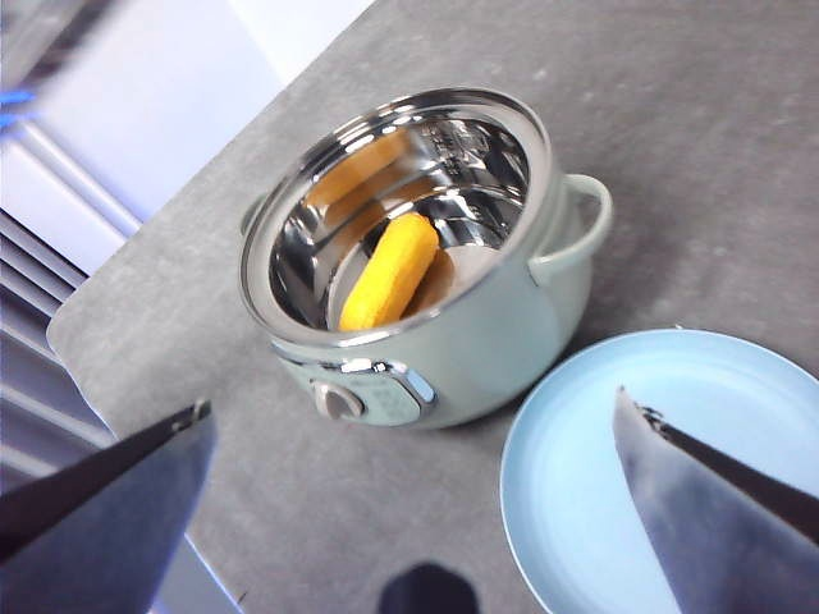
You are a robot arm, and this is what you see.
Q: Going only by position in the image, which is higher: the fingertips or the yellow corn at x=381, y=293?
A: In the image, the yellow corn at x=381, y=293 appears higher than the fingertips.
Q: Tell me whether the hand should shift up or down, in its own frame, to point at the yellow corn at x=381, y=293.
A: The gripper should go down.
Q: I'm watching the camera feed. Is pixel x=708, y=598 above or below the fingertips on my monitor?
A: In the photo, pixel x=708, y=598 is below the fingertips.
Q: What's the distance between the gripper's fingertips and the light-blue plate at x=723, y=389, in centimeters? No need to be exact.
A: I estimate 30 centimeters.
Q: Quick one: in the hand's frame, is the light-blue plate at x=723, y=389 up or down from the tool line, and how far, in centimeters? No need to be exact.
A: Move 11 centimeters down.
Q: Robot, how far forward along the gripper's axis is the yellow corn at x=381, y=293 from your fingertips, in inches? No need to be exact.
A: That'd be 11 inches.
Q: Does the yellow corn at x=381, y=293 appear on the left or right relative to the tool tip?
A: From what I can see, left.
